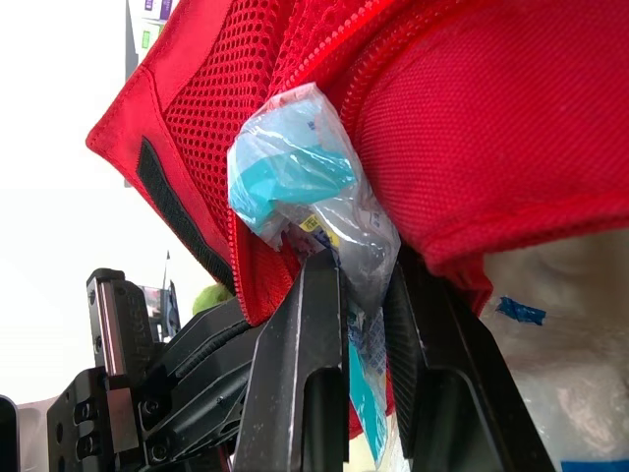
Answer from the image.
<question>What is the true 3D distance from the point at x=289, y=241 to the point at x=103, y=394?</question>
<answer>8.1 cm</answer>
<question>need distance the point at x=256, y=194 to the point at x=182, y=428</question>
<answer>8.3 cm</answer>
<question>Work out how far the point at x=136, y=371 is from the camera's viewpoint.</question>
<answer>12.4 cm</answer>
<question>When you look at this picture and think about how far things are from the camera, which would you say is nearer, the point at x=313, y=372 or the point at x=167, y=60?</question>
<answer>the point at x=313, y=372</answer>
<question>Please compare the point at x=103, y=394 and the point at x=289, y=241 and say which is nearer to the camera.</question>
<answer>the point at x=289, y=241</answer>
